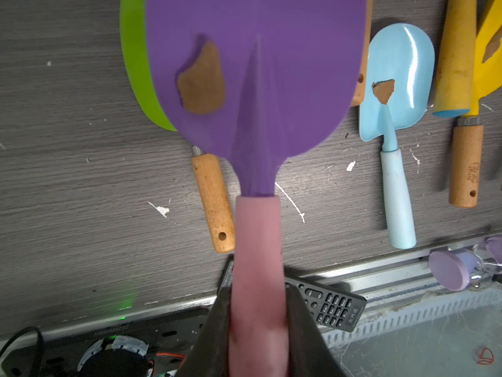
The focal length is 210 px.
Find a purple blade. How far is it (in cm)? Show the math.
Location: (290, 45)
Edges: (158, 98), (352, 98)
Span in pixels = 352 - 158 = 194 px
Real span ≈ 6.7 cm
Distance = focal length × real span / span in pixels = 210 × 6.7 / 194 = 7.3 cm
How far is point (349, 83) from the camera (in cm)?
7.5
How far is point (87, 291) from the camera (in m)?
0.202
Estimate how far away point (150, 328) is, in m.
0.219
